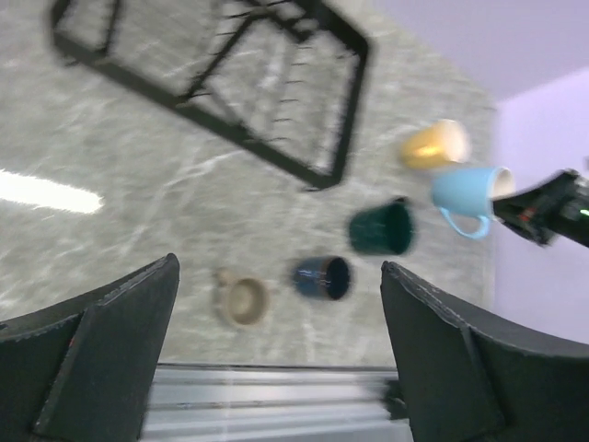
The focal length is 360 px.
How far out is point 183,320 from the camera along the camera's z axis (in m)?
0.462

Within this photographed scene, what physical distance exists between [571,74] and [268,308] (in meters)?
0.926

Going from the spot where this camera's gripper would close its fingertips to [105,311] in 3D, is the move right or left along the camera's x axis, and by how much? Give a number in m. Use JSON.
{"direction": "left", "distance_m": 0.043}

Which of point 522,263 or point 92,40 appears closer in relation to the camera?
point 92,40

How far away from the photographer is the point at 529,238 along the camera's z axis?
20.55 inches

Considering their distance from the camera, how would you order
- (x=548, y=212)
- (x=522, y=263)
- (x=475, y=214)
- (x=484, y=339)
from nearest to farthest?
(x=484, y=339), (x=548, y=212), (x=475, y=214), (x=522, y=263)

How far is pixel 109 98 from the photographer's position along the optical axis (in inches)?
17.35

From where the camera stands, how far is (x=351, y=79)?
64.6cm

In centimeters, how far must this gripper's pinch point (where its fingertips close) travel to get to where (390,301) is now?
4.6

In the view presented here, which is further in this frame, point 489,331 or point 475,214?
point 475,214

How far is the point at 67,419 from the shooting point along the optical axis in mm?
79

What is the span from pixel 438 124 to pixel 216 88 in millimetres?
400

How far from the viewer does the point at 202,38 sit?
50.3 centimetres

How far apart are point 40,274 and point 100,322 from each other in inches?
14.60

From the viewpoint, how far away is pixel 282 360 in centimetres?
53.2

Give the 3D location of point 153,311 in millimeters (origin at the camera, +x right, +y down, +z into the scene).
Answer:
(-48, 31, 124)

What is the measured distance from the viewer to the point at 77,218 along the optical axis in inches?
16.11

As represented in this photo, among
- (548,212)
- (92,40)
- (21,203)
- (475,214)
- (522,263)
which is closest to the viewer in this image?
(21,203)

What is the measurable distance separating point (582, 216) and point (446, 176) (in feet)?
0.641

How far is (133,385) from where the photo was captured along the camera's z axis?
0.361 ft

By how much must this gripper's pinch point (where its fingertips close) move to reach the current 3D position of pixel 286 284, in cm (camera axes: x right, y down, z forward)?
(-0.4, 7.6, 40.0)

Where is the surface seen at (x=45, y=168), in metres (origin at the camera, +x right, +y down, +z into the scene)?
(-0.276, -0.062, 0.397)

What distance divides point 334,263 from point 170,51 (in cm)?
37.2

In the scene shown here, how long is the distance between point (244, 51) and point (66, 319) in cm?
54.7

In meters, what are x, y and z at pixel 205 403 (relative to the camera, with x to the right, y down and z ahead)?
(-0.113, 0.233, 0.463)

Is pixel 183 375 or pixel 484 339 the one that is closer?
pixel 484 339

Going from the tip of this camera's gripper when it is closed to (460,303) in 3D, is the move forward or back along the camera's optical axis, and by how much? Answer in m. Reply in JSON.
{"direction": "back", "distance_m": 0.052}
